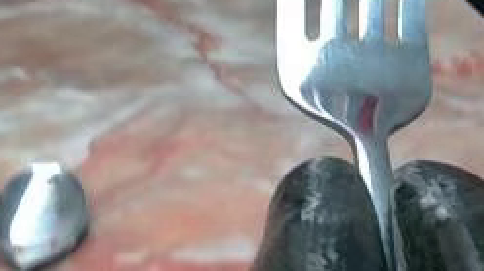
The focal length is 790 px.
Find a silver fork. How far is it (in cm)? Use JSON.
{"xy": [362, 84], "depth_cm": 11.5}
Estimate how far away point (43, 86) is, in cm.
47.6
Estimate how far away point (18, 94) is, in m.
0.467
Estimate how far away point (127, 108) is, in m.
0.440
